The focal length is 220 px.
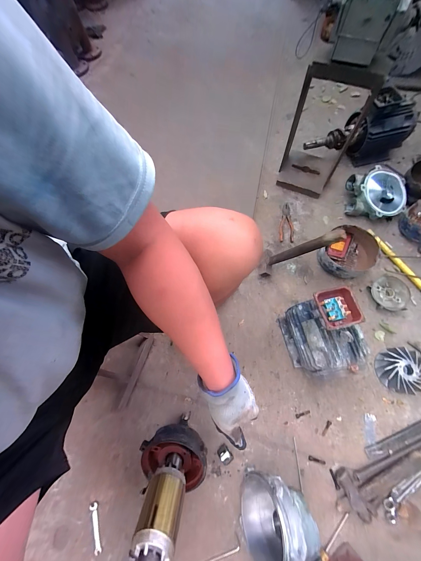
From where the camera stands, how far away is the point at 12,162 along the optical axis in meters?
0.140

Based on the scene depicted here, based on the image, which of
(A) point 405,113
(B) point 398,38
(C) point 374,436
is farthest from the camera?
(A) point 405,113

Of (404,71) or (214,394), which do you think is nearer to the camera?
(214,394)

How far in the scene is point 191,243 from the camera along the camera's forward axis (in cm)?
33.2

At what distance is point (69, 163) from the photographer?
0.168m

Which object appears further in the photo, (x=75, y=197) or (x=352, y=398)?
(x=352, y=398)

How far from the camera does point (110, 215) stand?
0.687 ft

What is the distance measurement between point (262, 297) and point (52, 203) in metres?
0.761

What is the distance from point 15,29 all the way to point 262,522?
948mm

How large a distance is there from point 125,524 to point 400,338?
1.033 metres

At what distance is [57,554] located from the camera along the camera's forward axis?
617 millimetres

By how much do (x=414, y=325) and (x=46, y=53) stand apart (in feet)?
3.627

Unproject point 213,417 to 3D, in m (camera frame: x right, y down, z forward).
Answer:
(0.005, 0.216, 0.353)

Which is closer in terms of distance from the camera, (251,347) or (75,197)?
(75,197)

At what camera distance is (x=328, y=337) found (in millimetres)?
620

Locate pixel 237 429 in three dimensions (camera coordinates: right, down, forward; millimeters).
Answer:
(44, 242, 363)

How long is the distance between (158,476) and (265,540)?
34.5 cm

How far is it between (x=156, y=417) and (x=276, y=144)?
1.194 m

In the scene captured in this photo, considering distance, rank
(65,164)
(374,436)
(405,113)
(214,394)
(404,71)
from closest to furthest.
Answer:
1. (65,164)
2. (214,394)
3. (374,436)
4. (405,113)
5. (404,71)

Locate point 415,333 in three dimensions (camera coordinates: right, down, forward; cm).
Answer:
(72.2, 18.8, 78.7)

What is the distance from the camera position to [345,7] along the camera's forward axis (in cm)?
50.1

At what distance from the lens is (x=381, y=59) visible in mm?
586

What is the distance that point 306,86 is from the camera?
2.140 ft
